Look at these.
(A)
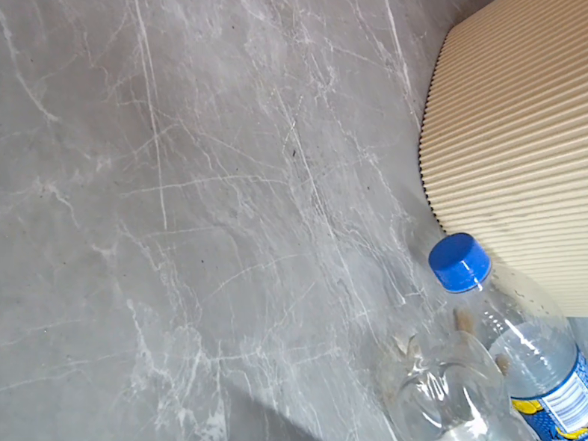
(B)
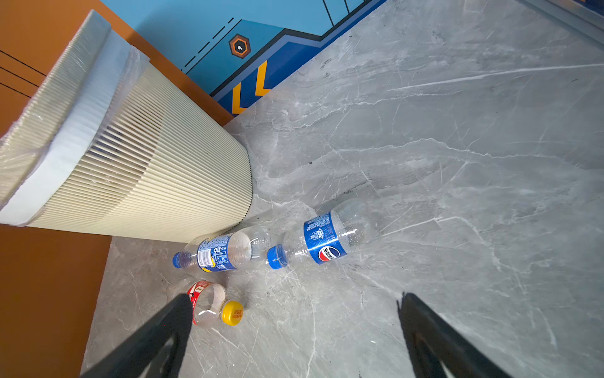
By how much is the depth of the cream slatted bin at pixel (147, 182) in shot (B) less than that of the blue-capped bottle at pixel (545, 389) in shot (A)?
5.7 centimeters
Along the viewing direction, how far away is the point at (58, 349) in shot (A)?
19.2 centimeters
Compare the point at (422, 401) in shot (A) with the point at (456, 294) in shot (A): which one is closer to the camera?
The point at (422, 401) in shot (A)
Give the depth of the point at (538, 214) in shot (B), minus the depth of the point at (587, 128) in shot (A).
-7.5 centimeters
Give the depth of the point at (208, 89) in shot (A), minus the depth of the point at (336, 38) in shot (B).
-22.4 centimeters
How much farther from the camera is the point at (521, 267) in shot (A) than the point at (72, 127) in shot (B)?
15.6 centimeters
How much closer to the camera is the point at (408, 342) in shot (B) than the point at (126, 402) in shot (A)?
11.8 centimeters
